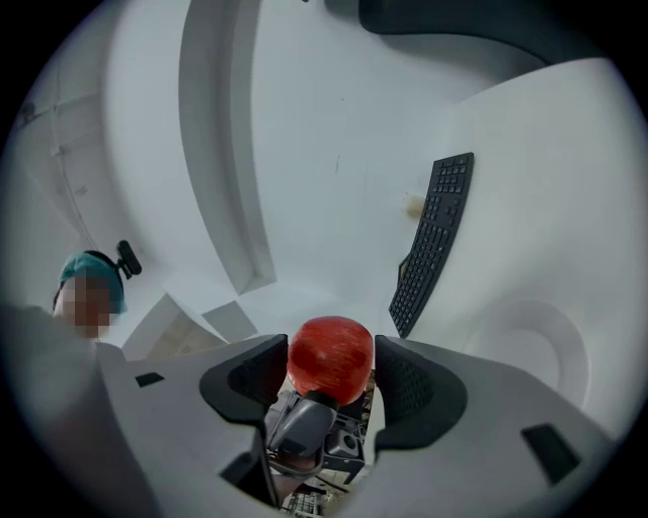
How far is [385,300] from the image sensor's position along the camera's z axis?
69.0 centimetres

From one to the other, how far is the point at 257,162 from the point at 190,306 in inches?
32.62

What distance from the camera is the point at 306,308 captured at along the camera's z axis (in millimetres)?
727

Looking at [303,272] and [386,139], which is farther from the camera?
[303,272]

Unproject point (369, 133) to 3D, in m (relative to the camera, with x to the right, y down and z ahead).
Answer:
(0.114, -0.338, 0.328)

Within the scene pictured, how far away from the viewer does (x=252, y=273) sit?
2.775 ft

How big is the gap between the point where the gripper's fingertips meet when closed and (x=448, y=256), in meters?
0.30

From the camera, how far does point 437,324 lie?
0.25m

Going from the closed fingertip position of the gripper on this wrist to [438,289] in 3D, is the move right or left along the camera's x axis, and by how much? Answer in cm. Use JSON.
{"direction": "right", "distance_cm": 24.2}

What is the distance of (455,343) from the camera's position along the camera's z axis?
0.616 ft

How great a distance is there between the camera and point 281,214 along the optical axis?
1.849ft

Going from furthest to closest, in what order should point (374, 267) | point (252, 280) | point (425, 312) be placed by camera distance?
point (252, 280), point (374, 267), point (425, 312)

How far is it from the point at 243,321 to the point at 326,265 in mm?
669

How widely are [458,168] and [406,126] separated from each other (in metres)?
0.19

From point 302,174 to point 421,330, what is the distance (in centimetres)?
54.5

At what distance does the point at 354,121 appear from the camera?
319mm

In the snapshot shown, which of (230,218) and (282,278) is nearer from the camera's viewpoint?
(230,218)

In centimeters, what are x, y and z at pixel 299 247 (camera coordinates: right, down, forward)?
(-11.3, -5.7, 63.8)

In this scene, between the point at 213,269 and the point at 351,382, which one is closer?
the point at 351,382

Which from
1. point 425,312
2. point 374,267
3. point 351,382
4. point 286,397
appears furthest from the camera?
point 374,267

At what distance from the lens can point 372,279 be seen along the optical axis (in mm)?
634

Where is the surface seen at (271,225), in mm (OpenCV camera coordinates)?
(-224, -149, 606)

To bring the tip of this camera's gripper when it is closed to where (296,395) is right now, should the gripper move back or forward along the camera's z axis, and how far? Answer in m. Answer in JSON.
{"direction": "forward", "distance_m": 0.058}

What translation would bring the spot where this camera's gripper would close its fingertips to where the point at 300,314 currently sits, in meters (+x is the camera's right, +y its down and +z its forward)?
(-0.116, 0.200, 0.596)

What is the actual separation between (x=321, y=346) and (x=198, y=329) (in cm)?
359.2

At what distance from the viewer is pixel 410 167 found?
35.0cm

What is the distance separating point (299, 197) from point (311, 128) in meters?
0.22
